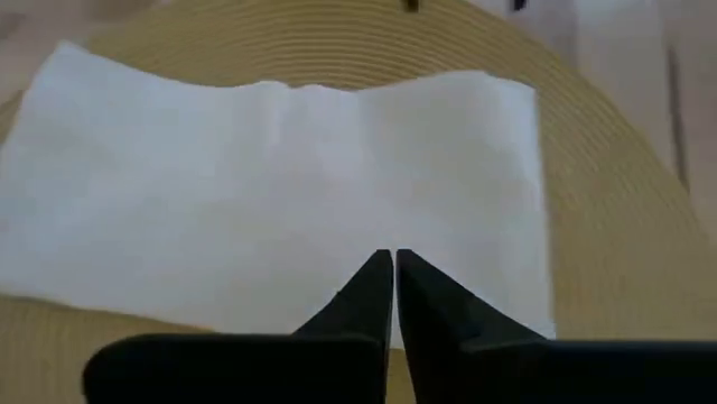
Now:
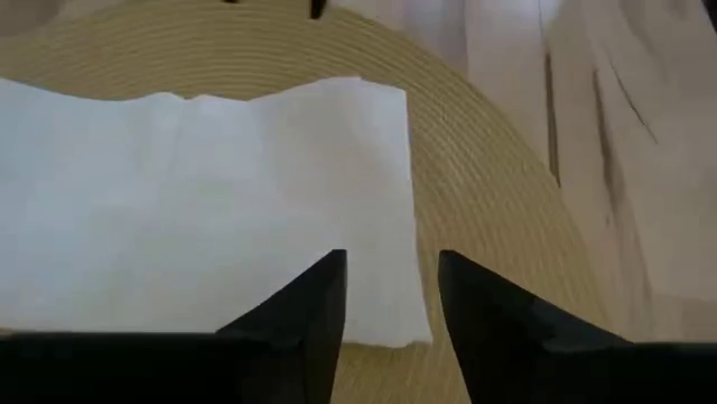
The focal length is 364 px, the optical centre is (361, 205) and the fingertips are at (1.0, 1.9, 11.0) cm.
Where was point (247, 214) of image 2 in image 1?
[357, 212]
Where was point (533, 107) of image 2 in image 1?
[656, 108]
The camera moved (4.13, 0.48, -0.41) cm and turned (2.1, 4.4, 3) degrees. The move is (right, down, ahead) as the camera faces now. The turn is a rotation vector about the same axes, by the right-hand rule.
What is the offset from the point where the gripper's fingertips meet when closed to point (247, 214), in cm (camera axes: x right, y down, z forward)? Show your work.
Match in image 1: (357, 212)
Lens distortion: small
Corrected for the turn = (357, 212) rotated by (-2.1, -4.4, -3) degrees = (330, 226)
Parallax in x = 330 - 247 = 83 px
Pixels from centre = 330 - 361 = -31 px
Depth = (focal length * move right - pixels from centre * move ahead) / parallax = (364 * 4.13 - (-31) * (-0.41)) / 83 = (1503.32 - 12.71) / 83 = 1490.61 / 83 = 18.0 cm
Right of the camera = (x - centre x) * depth / focal length = (247 - 361) * 18.0 / 364 = -5.6 cm
Down from the camera = (y - centre y) * depth / focal length = (214 - 205) * 18.0 / 364 = 0.4 cm
Offset = (right, down, depth) - fingertips = (-5.6, 0.4, 18.0) - (1.0, 1.9, 11.0) = (-6.6, -1.5, 7.0) cm
Between the fingers? no
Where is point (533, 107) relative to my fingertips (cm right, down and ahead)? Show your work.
Match in image 1: (656, 108)
Lens distortion: small
Corrected for the turn = (656, 108) rotated by (-2.1, -4.4, -3) degrees = (605, 114)
Parallax in x = 605 - 533 = 72 px
Pixels from centre = 605 - 361 = 244 px
Depth = (focal length * move right - pixels from centre * move ahead) / parallax = (364 * 4.13 - 244 * (-0.41)) / 72 = (1503.32 - (-100.04)) / 72 = 1603.36 / 72 = 22.3 cm
Right of the camera = (x - centre x) * depth / focal length = (533 - 361) * 22.3 / 364 = 10.5 cm
Down from the camera = (y - centre y) * depth / focal length = (107 - 205) * 22.3 / 364 = -6.0 cm
Offset = (right, down, depth) - fingertips = (10.5, -6.0, 22.3) - (1.0, 1.9, 11.0) = (9.5, -7.9, 11.3) cm
Between the fingers? no
